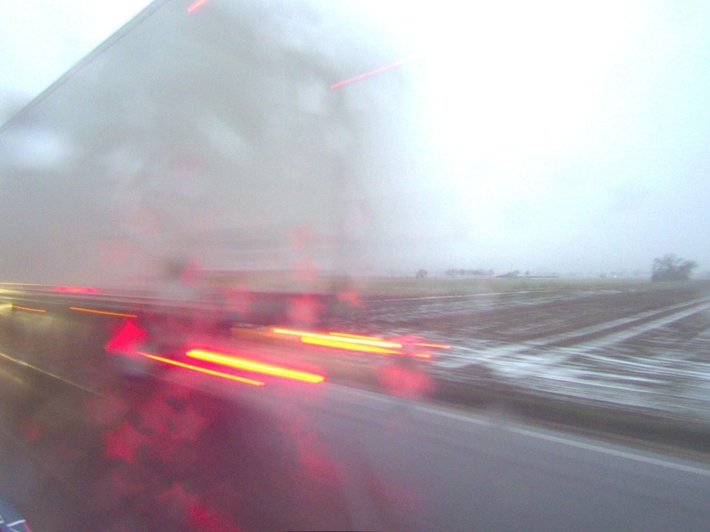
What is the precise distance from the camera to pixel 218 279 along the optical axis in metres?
3.13

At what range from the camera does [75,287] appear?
4738 millimetres

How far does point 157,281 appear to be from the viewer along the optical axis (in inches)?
141

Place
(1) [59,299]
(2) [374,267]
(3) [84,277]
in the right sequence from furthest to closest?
(1) [59,299] > (3) [84,277] > (2) [374,267]

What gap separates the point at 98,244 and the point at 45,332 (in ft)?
24.9

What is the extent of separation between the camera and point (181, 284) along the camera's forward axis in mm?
3353

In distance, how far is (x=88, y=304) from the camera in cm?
461

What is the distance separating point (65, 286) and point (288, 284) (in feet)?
12.1

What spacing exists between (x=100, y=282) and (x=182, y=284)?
168 cm

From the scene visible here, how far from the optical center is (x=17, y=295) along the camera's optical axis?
6150 millimetres

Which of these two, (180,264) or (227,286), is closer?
(227,286)

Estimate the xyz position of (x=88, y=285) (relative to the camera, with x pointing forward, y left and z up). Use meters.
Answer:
(4.49, 2.79, -0.20)

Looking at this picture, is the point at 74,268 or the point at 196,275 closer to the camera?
the point at 196,275

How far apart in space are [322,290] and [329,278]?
149mm

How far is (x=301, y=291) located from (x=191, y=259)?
112 centimetres

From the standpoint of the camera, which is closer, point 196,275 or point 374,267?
point 374,267

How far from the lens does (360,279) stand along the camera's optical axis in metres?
2.39

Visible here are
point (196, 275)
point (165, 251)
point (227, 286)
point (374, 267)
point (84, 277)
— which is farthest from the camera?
point (84, 277)

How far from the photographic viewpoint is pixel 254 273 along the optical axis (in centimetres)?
286

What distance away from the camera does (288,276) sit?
8.82 ft

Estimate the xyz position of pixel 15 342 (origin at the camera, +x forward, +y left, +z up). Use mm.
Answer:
(7764, 6212, -1364)

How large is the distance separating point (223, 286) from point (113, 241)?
1.97 metres

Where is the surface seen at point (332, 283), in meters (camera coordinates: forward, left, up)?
(2.18, 0.12, -0.09)
